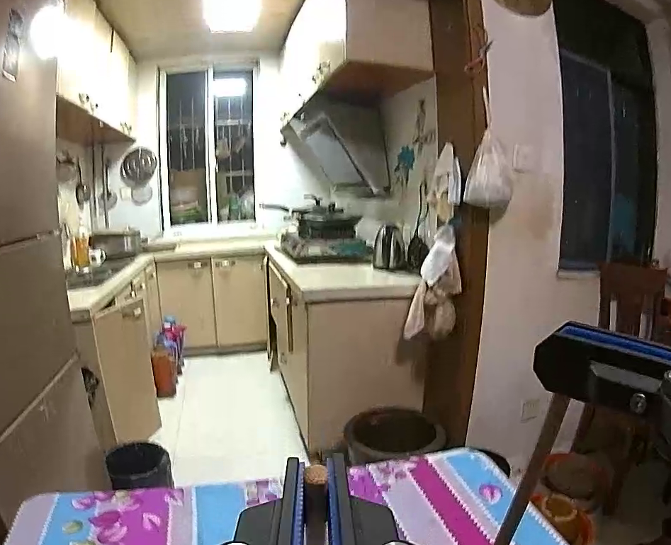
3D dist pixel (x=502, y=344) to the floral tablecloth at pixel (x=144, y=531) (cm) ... 137
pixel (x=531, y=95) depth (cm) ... 139
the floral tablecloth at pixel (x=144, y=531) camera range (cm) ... 46
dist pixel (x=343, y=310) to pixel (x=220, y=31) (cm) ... 222
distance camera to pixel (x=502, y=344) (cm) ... 151
